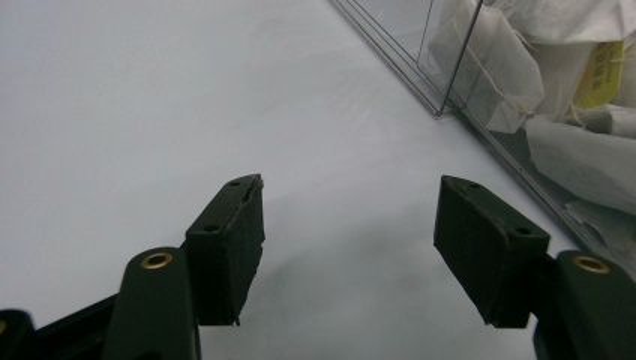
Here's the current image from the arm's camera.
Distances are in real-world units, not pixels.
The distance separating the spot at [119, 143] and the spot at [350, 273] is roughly 0.125 meters.
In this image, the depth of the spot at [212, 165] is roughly 0.147 meters.
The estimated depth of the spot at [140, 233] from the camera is 0.127 meters.
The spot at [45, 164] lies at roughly 0.149 meters from the camera.
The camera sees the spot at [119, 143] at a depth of 0.156 meters.
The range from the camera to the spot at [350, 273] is 0.116 meters.
